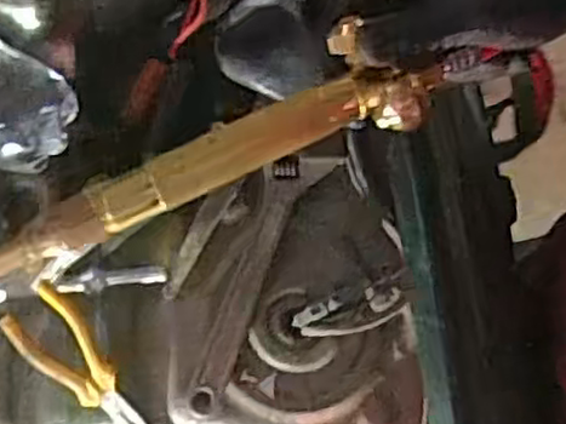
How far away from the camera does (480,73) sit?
471mm

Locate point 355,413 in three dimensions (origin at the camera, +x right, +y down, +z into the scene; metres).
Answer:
(0.060, 0.173, 0.735)

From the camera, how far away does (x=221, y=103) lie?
0.763m

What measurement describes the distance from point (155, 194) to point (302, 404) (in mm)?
361

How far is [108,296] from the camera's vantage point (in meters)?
0.717

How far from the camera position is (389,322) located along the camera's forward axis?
74.9 cm

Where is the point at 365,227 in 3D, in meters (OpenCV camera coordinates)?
(0.072, 0.013, 0.764)

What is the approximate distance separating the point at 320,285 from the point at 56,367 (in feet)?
0.797

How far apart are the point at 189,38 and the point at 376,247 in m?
0.257

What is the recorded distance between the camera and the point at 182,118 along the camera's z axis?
75.5 centimetres

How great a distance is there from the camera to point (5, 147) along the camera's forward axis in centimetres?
69.1

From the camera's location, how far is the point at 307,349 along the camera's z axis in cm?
73.9

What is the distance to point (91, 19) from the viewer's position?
2.483 ft

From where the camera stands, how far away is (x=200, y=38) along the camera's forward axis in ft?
2.491

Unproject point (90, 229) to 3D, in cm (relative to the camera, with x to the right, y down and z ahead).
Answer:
(-10.1, 0.9, 42.7)
